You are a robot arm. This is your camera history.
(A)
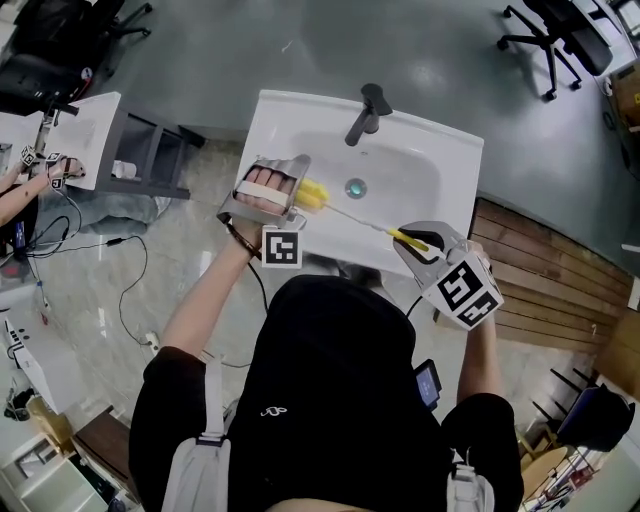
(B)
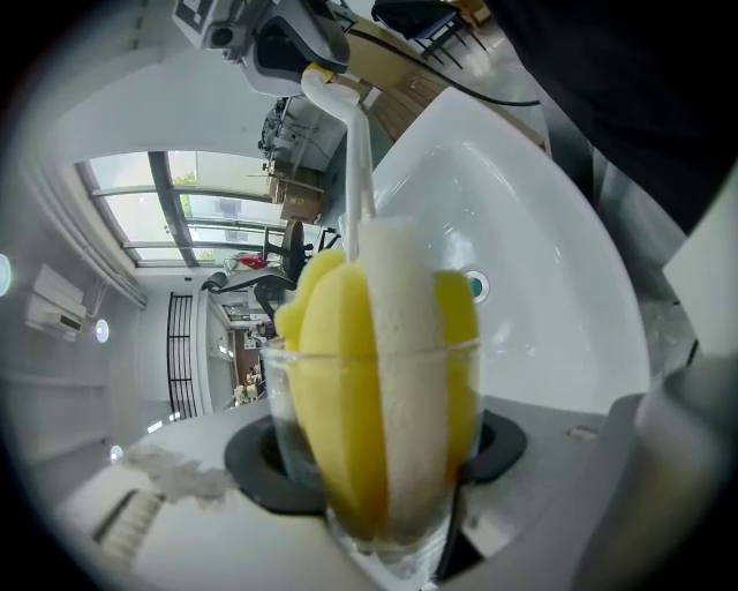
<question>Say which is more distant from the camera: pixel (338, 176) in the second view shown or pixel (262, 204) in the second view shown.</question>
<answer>pixel (262, 204) in the second view shown</answer>
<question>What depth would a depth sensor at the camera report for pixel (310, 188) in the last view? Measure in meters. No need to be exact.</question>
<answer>1.9 m</answer>
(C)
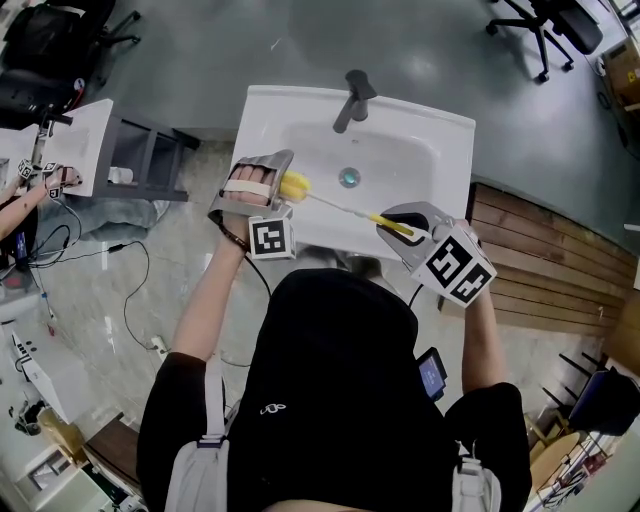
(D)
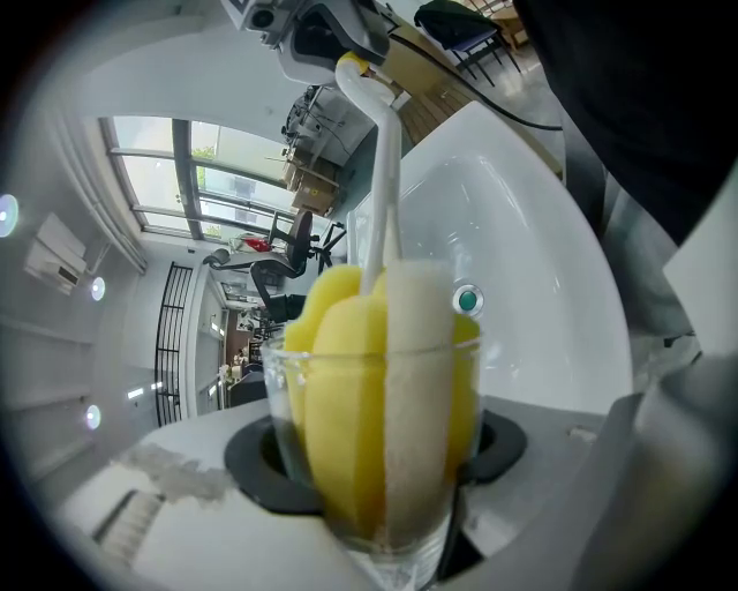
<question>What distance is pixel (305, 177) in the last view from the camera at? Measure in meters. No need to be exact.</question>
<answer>1.8 m</answer>
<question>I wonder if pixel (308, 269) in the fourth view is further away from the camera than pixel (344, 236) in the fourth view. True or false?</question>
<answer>true</answer>
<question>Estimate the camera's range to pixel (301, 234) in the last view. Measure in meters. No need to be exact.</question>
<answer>1.2 m</answer>
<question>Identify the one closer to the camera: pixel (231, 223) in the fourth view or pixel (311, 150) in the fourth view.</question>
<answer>pixel (311, 150) in the fourth view</answer>
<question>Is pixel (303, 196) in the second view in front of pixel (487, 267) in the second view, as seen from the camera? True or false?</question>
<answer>false</answer>
